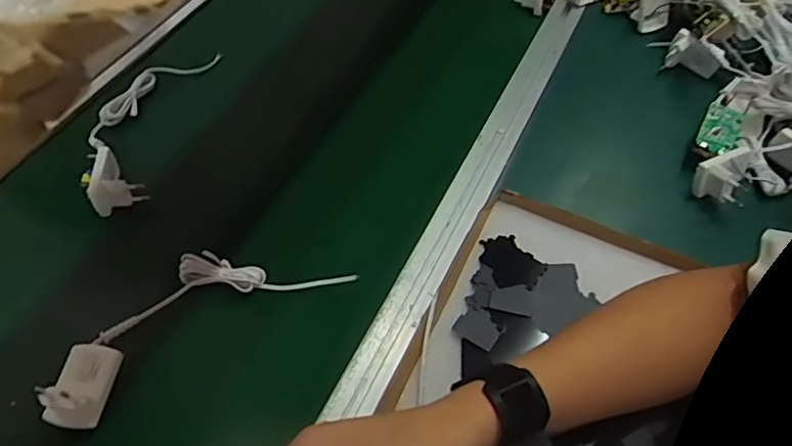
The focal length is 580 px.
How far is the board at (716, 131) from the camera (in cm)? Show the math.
Opposite edges: (733, 108), (712, 155)
Actual span ≈ 5.4 cm
Span in pixels = sqrt((733 - 712)^2 + (155 - 108)^2) = 51 px
Depth = focal length * actual span / span in pixels = 580 * 5.4 / 51 = 61.4 cm
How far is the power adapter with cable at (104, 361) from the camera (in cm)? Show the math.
Opposite edges: (76, 429), (351, 274)
Actual span ≈ 26.0 cm
Span in pixels = sqrt((351 - 76)^2 + (429 - 274)^2) = 316 px
Depth = focal length * actual span / span in pixels = 580 * 26.0 / 316 = 47.7 cm
